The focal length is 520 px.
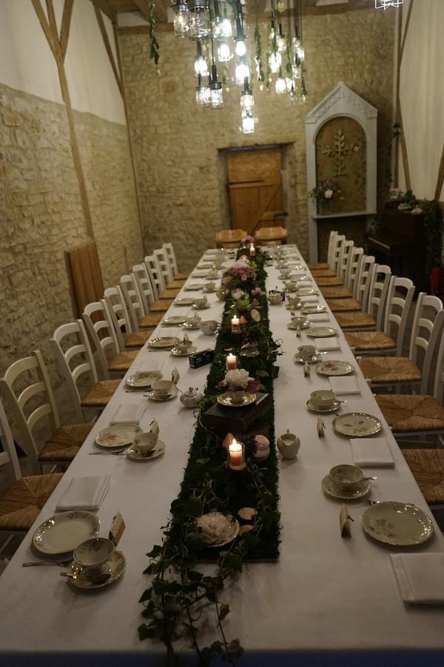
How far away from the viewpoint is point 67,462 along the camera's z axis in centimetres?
293

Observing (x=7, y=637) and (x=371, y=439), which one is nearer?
(x=7, y=637)

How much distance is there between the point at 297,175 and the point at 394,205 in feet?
7.15

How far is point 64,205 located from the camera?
6.04 m

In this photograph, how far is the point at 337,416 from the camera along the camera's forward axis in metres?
2.46

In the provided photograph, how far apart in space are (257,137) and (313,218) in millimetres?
1806

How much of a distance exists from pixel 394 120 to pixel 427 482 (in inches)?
333

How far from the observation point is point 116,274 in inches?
320

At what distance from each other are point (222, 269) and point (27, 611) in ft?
17.4

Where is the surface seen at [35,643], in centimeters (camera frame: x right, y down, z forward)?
(-50, 84, 140)

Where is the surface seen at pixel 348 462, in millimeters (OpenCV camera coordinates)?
(512, 524, 2098)

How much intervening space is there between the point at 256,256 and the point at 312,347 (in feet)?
10.8

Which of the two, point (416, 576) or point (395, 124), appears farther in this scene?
point (395, 124)

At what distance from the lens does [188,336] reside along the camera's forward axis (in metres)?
3.87

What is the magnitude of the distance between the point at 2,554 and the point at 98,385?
4.19 ft

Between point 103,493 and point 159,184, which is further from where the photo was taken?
point 159,184

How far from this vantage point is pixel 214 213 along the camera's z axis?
32.6 feet

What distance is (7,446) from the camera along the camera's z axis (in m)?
2.70

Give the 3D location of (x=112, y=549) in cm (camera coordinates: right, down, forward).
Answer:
(-34, 68, 163)

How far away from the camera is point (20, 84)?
5051mm

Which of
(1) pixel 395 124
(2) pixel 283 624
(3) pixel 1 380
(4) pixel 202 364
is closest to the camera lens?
(2) pixel 283 624

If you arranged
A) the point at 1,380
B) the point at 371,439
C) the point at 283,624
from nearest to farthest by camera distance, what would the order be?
the point at 283,624, the point at 371,439, the point at 1,380

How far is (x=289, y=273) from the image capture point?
5.89 metres
